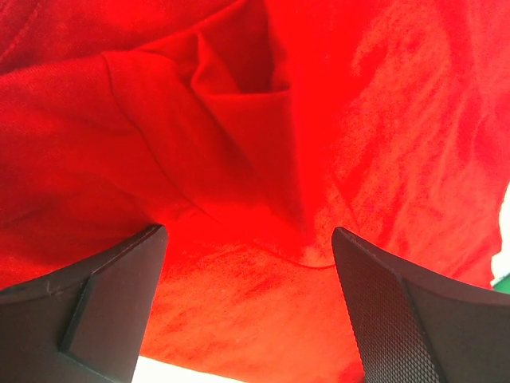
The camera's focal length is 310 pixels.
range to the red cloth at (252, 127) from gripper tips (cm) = 5
